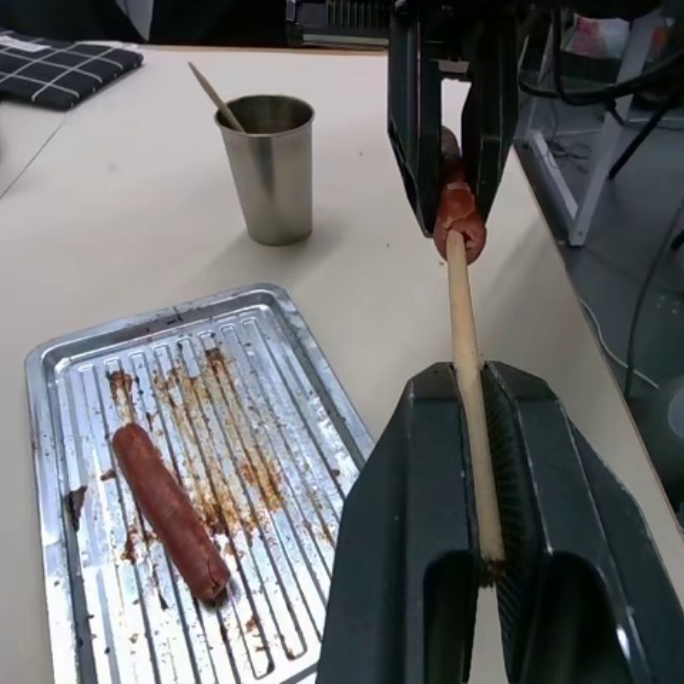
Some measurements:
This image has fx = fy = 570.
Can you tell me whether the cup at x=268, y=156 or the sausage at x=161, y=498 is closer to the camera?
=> The sausage, it seems.
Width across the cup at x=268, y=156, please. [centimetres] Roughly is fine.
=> I'd put it at 5 centimetres.
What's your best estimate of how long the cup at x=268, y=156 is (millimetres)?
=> Roughly 101 millimetres at its longest.
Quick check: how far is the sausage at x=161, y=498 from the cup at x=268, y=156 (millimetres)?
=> I get 229 millimetres.
